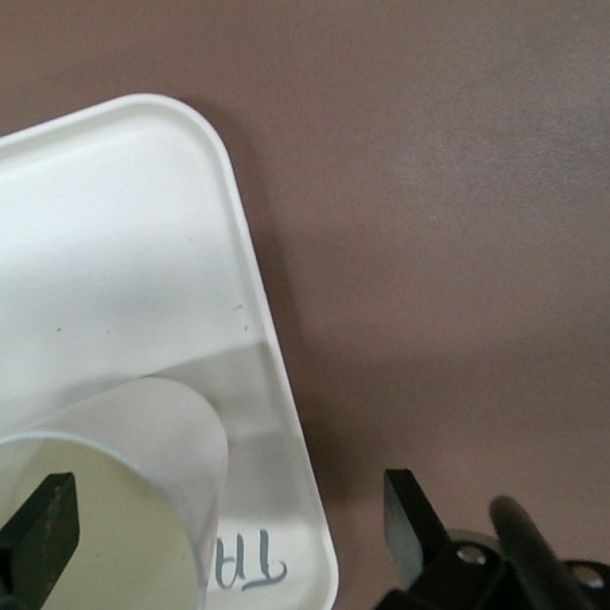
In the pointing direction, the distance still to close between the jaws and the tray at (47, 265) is 0.051 m.
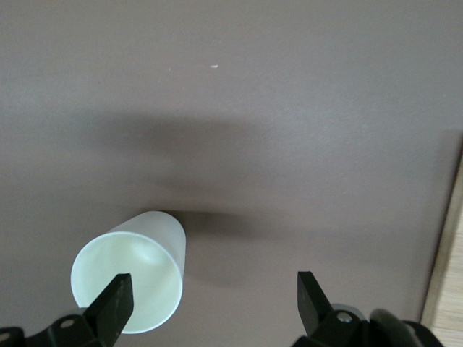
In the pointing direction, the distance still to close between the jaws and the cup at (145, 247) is 0.100 m.
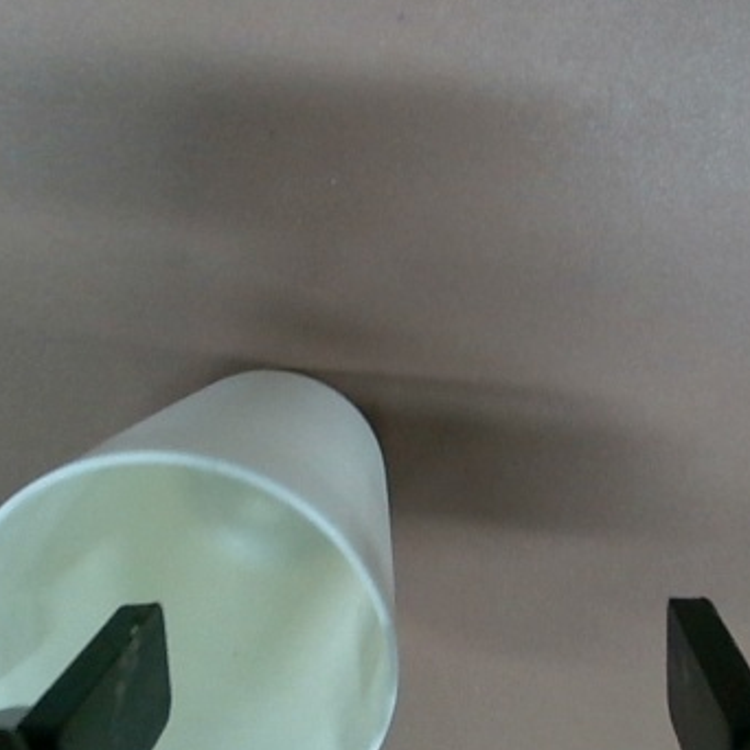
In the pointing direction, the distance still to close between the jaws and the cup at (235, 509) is 0.055 m.
